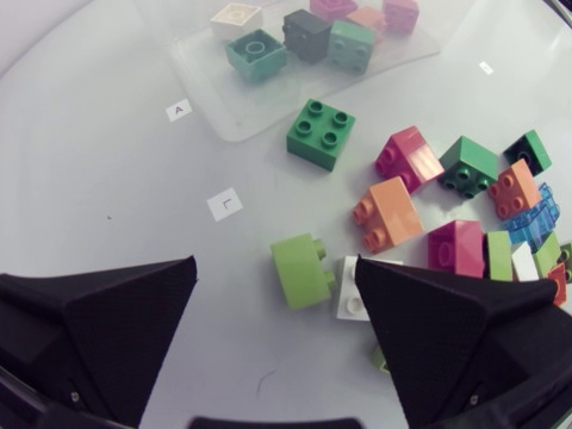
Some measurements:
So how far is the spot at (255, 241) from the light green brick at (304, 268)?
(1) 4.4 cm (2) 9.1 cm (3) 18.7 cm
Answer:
(1) 4.4 cm
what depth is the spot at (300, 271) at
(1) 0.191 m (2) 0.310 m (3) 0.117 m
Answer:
(3) 0.117 m
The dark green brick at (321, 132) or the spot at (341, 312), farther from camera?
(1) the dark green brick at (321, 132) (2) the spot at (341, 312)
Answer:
(1) the dark green brick at (321, 132)
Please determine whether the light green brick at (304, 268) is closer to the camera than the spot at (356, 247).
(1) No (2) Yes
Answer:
(2) Yes
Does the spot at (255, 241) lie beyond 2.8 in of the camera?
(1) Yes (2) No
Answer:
(1) Yes
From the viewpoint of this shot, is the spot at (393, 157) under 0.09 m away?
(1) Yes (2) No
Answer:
(2) No
